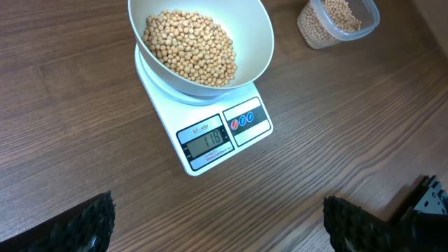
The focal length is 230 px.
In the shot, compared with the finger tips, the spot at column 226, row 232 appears lower.
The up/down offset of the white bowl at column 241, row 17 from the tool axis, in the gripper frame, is 0.07 m up.
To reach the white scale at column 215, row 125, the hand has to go left.
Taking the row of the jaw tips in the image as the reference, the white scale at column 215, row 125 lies above it.
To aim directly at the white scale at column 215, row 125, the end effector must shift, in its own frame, down.
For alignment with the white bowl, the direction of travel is right.
